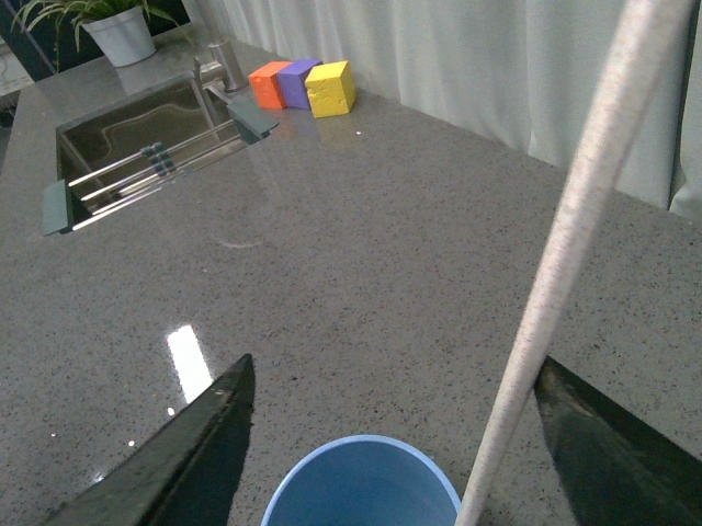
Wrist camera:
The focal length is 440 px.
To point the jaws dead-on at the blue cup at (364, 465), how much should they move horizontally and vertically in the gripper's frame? 2 millimeters to the left, 107 millimeters down
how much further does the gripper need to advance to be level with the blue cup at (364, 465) 51 millimeters
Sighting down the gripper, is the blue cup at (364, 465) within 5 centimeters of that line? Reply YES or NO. NO
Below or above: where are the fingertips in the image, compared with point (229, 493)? above
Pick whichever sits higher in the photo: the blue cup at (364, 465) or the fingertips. the fingertips
